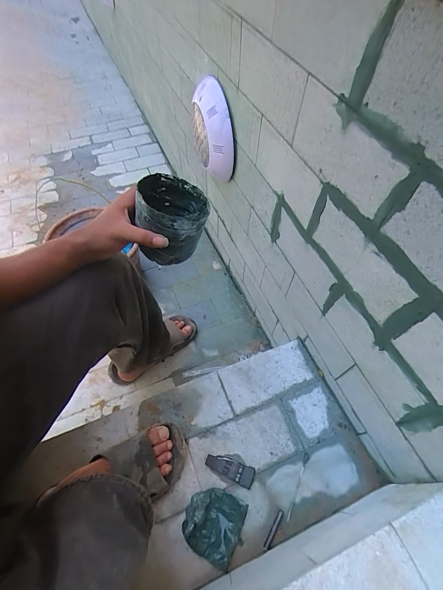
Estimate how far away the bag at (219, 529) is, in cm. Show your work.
Opposite edges: (226, 491), (200, 557)
True size across the view ≈ 11.4 cm
Apparent size = sqrt((226 - 200)^2 + (557 - 491)^2) = 71 px
Focal length ≈ 290 px
Depth = focal length * true size / apparent size = 290 * 11.4 / 71 = 46.6 cm
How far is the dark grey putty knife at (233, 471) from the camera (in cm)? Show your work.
Opposite edges: (206, 458), (253, 480)
True size across the view ≈ 9.5 cm
Apparent size = sqrt((253 - 206)^2 + (480 - 458)^2) = 52 px
Depth = focal length * true size / apparent size = 290 * 9.5 / 52 = 53.0 cm
